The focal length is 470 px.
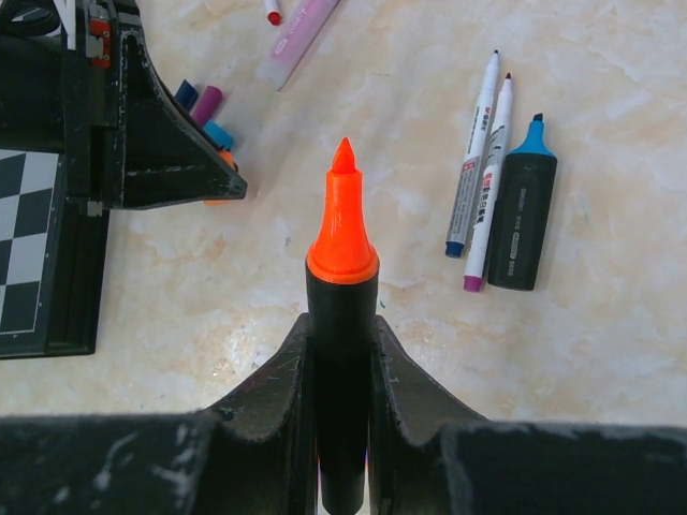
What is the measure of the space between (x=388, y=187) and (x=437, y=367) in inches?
4.50

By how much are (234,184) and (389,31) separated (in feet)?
0.492

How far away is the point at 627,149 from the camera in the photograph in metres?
0.246

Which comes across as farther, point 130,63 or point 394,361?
point 130,63

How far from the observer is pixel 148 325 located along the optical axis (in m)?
0.338

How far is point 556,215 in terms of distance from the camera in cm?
25.1

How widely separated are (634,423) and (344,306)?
0.193 m

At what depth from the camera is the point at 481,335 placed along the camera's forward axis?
9.91 inches

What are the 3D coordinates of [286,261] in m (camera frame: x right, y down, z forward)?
(-0.038, 0.003, 0.308)

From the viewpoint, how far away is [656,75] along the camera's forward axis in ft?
0.815

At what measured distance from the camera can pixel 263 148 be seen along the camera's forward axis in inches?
13.25

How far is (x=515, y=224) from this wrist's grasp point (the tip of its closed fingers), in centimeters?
13.8

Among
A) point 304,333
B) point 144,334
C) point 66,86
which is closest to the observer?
point 304,333

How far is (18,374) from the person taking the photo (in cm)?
37.5

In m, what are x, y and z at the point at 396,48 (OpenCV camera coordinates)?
(0.036, -0.142, 0.314)

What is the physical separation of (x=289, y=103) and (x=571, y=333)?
0.241 metres

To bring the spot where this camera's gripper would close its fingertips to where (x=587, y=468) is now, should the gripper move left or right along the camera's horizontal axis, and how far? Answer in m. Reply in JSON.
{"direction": "right", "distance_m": 0.016}

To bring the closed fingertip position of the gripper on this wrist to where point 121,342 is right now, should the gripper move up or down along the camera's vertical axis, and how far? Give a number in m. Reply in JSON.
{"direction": "down", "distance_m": 0.041}

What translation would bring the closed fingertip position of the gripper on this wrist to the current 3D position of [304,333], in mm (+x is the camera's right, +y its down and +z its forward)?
(-12, -2, -26)

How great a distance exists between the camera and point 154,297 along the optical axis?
342mm

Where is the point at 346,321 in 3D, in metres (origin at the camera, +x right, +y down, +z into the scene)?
(0.001, 0.014, 0.105)

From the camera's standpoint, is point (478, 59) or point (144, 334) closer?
point (478, 59)

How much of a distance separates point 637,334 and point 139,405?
12.28 inches

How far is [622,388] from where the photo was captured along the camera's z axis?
22.1cm

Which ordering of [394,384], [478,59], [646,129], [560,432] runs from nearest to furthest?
1. [560,432]
2. [394,384]
3. [646,129]
4. [478,59]

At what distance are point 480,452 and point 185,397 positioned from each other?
31.3 cm

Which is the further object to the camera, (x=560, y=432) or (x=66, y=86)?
(x=66, y=86)
